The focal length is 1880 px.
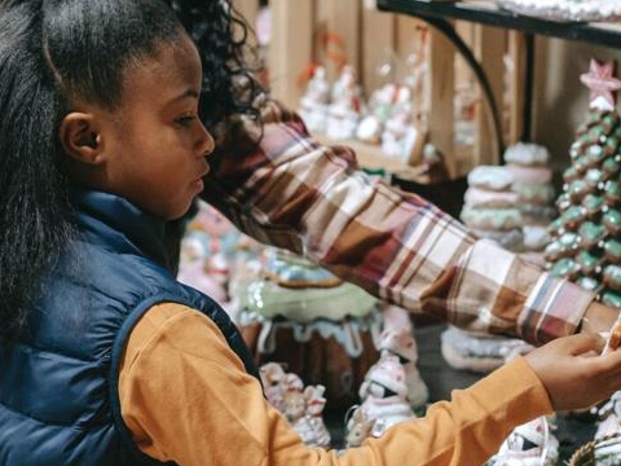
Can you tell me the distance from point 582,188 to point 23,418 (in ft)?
3.30

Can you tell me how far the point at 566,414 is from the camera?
94.5 inches

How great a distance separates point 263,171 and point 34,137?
1.66 ft

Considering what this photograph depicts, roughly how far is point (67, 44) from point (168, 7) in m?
0.12

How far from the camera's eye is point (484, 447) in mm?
1599

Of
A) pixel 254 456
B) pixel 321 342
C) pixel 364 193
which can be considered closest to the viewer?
pixel 254 456

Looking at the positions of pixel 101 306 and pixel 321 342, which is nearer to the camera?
pixel 101 306

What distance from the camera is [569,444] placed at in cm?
231

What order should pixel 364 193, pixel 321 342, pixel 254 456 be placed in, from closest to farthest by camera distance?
pixel 254 456, pixel 364 193, pixel 321 342

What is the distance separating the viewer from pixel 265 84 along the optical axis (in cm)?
227

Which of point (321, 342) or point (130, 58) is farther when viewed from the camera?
point (321, 342)

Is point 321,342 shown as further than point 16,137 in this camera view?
Yes

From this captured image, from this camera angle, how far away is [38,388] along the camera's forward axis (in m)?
1.63

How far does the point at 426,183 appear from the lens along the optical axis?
2.91 m

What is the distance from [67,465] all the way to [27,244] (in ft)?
0.63

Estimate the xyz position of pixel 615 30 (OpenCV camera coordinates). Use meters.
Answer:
(0.37, -0.25, 2.28)

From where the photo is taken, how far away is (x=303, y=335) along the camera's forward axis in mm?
2456

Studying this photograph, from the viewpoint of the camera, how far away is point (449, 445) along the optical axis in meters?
1.58

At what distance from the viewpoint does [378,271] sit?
205 centimetres

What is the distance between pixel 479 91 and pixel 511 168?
0.32m

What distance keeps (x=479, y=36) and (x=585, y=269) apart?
0.54 metres

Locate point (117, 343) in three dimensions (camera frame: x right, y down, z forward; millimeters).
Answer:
(-162, 92, 1581)

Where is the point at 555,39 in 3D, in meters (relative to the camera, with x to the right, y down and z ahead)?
(0.37, -0.29, 2.79)
